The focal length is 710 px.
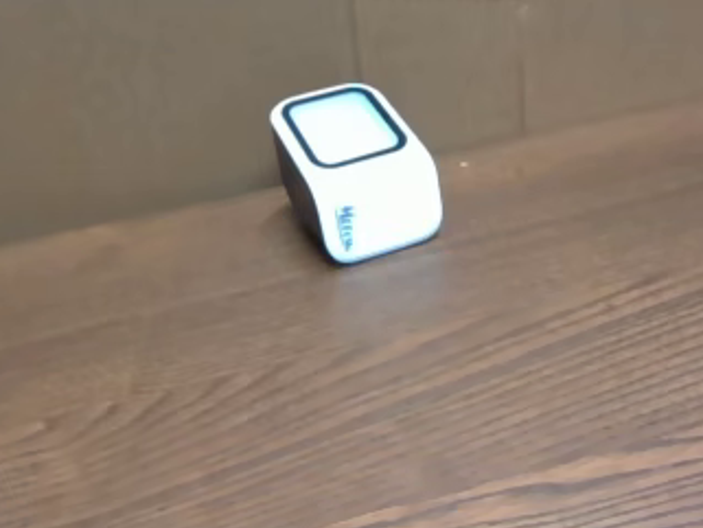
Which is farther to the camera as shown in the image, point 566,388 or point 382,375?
point 382,375

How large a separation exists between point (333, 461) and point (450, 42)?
0.41 meters

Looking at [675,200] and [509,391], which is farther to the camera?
[675,200]

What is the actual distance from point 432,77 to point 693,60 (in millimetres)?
249

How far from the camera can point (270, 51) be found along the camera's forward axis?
58.4cm

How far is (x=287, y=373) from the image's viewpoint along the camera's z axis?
39.7 centimetres

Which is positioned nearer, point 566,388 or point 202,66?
point 566,388

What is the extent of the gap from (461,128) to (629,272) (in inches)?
9.95

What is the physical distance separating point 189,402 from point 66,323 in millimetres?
140

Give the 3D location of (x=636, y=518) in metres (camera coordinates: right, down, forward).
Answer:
(0.114, 0.102, 0.290)

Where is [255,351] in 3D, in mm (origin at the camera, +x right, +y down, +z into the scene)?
(-57, 52, 420)

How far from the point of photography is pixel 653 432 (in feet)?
1.08

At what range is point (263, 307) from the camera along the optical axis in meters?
0.46

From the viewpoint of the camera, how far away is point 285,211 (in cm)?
58.3

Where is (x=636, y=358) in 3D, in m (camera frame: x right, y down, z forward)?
(0.147, 0.049, 0.375)

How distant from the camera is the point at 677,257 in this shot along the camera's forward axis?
0.45 meters

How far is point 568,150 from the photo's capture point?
619 millimetres

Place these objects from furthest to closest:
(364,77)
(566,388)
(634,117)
(634,117)
(364,77)
(566,388)

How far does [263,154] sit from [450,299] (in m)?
0.26

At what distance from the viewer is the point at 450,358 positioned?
393 mm

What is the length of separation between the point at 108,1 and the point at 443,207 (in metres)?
0.30

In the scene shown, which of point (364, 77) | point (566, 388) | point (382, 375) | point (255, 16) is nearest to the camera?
point (566, 388)

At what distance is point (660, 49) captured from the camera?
0.65m
